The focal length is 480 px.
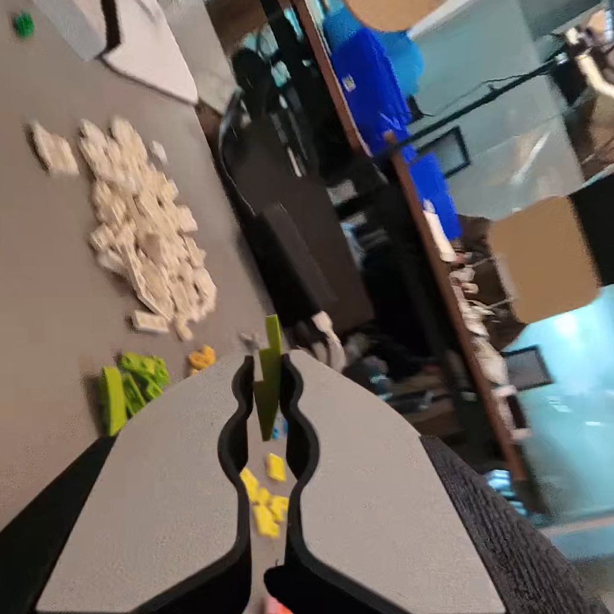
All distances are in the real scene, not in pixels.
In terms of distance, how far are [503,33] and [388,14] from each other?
3876mm

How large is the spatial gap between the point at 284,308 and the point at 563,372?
12.275ft

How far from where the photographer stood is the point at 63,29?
4.08 inches

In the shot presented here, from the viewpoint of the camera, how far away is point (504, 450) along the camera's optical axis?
156.6 centimetres

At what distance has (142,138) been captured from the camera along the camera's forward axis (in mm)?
339

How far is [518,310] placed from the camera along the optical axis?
1583 mm

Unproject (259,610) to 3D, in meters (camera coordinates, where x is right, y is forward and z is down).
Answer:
(-0.025, 0.233, 0.164)

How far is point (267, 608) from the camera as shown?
0.761ft

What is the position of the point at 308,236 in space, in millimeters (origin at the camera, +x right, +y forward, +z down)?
(-1, 547, -71)

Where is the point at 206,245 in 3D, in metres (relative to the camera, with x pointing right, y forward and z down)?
(-0.075, 0.361, -0.042)

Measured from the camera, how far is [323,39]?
1.814 m

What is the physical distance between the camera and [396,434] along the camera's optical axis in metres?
0.095

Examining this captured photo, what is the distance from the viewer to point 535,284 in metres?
1.556

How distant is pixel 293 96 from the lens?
93.39 inches
